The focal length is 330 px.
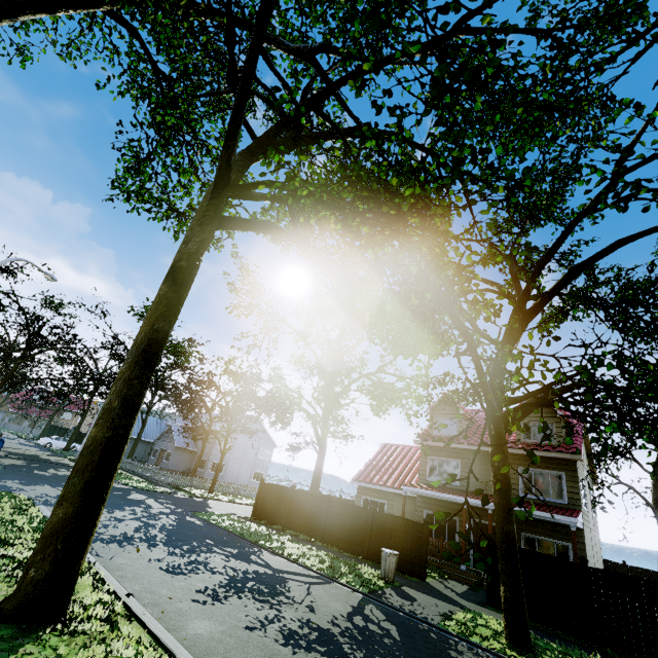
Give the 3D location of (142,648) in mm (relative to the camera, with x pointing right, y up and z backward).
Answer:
(-2805, -4798, -4945)

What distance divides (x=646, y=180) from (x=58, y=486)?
24.5 m

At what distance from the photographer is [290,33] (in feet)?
51.1

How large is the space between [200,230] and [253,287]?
58.0ft

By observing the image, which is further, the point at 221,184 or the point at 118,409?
the point at 221,184

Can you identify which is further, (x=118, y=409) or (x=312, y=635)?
(x=312, y=635)

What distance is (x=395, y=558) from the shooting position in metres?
12.3

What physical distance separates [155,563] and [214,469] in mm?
36830

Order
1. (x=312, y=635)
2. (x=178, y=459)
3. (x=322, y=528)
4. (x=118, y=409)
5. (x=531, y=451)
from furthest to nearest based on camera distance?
(x=178, y=459), (x=322, y=528), (x=312, y=635), (x=118, y=409), (x=531, y=451)

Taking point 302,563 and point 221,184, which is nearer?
point 221,184

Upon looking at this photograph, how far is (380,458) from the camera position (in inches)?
986

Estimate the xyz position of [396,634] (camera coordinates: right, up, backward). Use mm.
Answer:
(1578, -7169, -7711)

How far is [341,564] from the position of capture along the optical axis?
1251cm

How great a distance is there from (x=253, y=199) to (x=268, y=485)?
18239 millimetres

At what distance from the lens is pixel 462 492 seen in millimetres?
17375

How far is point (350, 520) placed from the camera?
652 inches

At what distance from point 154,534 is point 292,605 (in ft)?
21.3

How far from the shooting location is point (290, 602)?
8.16 meters

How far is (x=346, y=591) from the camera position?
10.2 m

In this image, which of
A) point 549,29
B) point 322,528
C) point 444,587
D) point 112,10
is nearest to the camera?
point 549,29

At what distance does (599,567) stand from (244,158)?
25.9 metres

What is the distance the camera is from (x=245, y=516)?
2119 cm

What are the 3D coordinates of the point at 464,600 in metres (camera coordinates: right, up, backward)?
(4.84, -9.74, -11.79)
